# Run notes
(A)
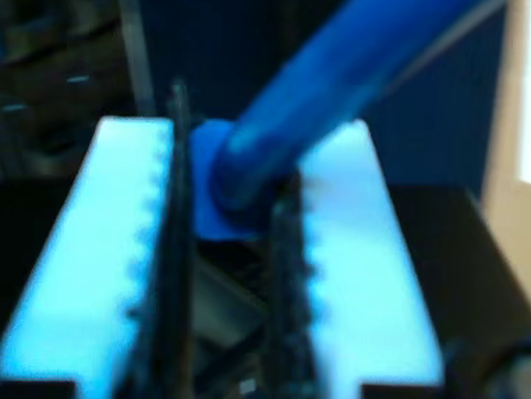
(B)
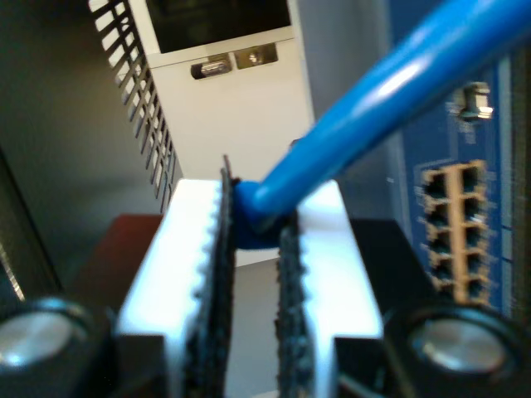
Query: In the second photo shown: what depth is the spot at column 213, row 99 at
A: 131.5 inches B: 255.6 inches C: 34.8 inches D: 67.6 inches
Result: D
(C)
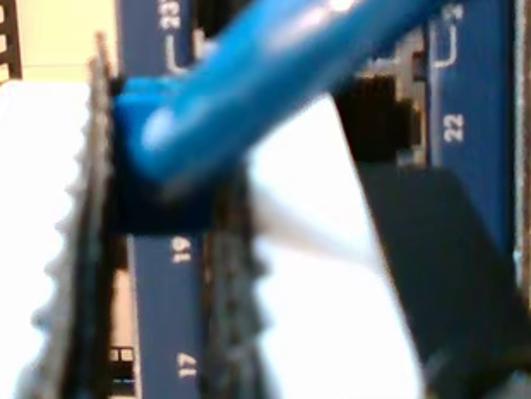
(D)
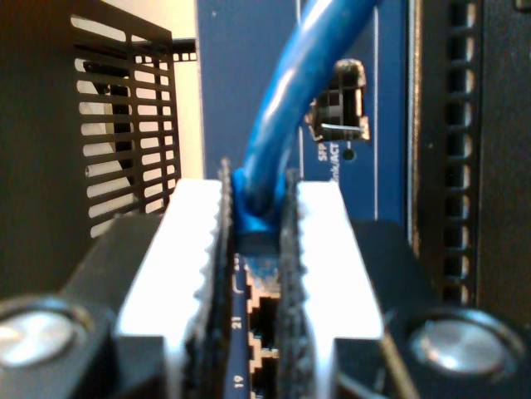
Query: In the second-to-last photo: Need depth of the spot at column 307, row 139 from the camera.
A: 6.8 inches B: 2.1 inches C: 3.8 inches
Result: C
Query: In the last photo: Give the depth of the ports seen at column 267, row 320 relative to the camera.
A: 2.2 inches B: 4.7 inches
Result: B
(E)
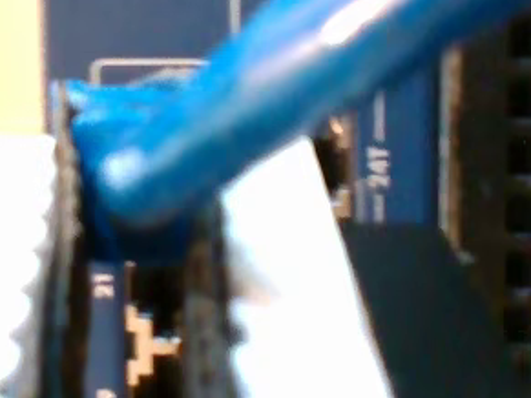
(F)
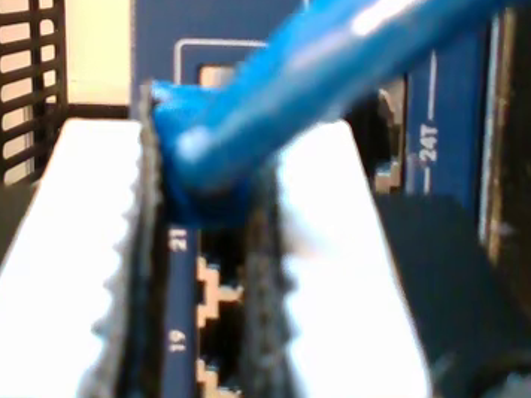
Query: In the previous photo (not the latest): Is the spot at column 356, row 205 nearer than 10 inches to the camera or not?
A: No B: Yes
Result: B
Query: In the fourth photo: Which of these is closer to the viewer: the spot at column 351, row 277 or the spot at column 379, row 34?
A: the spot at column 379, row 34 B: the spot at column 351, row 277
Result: B
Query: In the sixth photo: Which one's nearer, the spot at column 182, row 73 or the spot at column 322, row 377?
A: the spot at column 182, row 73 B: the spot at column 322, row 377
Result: B
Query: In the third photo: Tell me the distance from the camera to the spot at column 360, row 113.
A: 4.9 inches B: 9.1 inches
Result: A
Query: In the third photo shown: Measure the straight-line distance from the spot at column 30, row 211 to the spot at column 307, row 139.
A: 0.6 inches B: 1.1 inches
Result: B
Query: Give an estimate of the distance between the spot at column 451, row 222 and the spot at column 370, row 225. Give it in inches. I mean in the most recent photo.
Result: 0.3 inches
